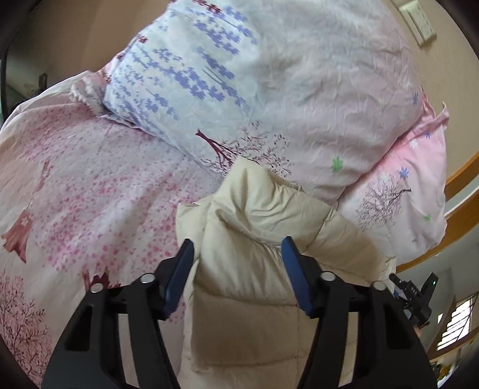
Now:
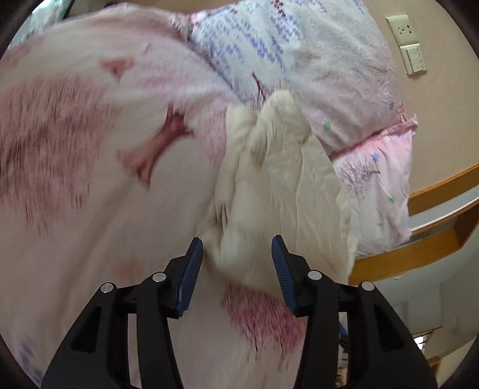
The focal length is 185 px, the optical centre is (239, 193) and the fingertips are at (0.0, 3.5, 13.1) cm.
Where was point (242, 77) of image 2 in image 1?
[185, 140]
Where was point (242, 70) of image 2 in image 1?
[181, 130]
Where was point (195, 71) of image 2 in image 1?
[118, 163]
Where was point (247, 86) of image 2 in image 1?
[198, 151]
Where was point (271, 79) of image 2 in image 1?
[229, 131]
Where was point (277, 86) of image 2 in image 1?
[243, 138]
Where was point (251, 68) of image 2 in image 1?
[192, 123]
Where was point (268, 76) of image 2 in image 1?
[222, 126]
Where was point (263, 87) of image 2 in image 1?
[222, 146]
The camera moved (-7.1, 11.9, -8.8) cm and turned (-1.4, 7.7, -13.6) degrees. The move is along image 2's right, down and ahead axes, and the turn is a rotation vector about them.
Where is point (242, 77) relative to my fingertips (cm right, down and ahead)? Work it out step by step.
Same point in image 1: (185, 140)
Lens distortion: large, but it has little effect on this depth
Corrected for the turn = (185, 140) rotated by (1.4, -7.7, 13.6) degrees = (172, 118)
Disparity in x = 172 − 242 = -70 px
Pixels from centre = 172 − 239 = -67 px
Depth = (focal length × move right − pixels from centre × move ahead) / disparity = (185 × (-7.1) − (-67) × (-8.8)) / (-70) = (-1313.5 − 589.6) / (-70) = -1903.1 / (-70) = 27.2 cm
Right of the camera ≈ 0.6 cm
Down from the camera ≈ -20.1 cm
From the fingertips = (right, down, depth) − fingertips = (0.6, -20.1, 27.2) − (0.0, 3.5, 13.1) = (0.6, -23.6, 14.1) cm
Would the fingertips close on that exact spot? no
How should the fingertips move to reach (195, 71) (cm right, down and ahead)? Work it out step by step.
Same point in image 1: (118, 163)
Lens distortion: too large to triangulate
Estimated depth ≈ 22.9 cm
Right of the camera ≈ -6.5 cm
Down from the camera ≈ -18.5 cm
From the fingertips = (right, down, depth) − fingertips = (-6.5, -18.5, 22.9) − (0.0, 3.5, 13.1) = (-6.5, -22.0, 9.8) cm
Would the fingertips close on that exact spot? no
